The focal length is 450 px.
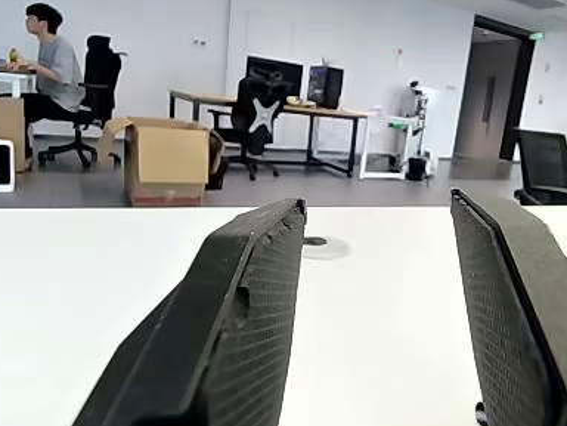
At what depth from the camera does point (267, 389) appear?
78 mm

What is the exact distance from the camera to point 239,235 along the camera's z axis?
7.6cm

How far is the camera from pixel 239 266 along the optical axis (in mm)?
70

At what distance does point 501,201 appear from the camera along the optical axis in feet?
0.255

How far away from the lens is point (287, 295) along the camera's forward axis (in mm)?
90

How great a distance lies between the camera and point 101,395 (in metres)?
0.062

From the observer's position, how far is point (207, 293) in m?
0.067

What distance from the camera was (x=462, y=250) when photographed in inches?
3.39

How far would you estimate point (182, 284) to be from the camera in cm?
6.9
